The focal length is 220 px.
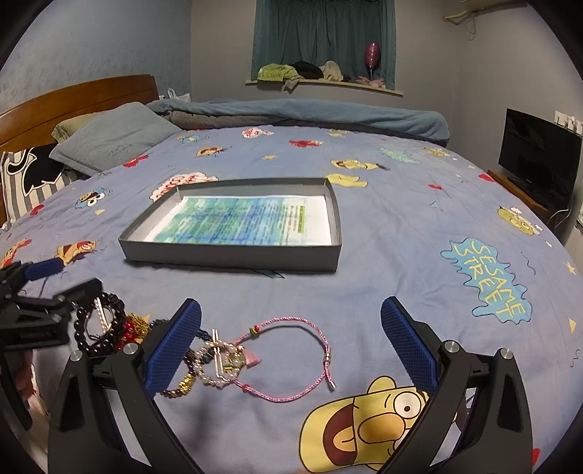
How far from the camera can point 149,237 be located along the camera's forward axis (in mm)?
311

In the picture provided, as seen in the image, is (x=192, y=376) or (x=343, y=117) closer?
(x=192, y=376)

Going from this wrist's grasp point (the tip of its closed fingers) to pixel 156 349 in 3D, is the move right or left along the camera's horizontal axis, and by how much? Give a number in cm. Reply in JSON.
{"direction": "left", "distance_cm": 4.9}

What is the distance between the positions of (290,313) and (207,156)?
0.630m

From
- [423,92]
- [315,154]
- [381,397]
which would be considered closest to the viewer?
[381,397]

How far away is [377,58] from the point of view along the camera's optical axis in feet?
6.008

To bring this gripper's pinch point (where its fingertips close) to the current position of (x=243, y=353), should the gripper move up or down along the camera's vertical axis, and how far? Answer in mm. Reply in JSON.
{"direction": "down", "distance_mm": 53}

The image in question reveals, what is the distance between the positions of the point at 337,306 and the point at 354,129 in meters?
1.094

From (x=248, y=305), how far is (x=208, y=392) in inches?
3.62

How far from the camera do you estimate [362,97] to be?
6.065 feet

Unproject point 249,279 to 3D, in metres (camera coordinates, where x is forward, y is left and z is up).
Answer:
(0.235, 0.042, -0.043)

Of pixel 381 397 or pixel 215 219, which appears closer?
pixel 381 397

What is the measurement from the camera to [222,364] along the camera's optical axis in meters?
0.153

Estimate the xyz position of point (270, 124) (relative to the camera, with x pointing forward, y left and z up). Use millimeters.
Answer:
(1098, 98, 614)

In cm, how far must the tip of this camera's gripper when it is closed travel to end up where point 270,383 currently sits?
7.3

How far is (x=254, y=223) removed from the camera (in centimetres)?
32.9

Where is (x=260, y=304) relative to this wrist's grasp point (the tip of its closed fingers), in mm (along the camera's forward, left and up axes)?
(75, 27, -25)

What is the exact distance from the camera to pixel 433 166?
58.9 cm

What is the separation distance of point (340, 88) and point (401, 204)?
6.824ft

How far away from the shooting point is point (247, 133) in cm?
90.1

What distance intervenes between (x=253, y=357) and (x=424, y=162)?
2.480 ft

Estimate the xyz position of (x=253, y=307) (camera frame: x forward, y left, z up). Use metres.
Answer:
(0.202, 0.033, -0.064)

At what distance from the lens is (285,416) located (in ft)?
0.396

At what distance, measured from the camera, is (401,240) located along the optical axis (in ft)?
0.915

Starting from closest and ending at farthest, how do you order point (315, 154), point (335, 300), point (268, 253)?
point (335, 300) → point (268, 253) → point (315, 154)

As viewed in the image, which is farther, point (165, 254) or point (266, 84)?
point (266, 84)
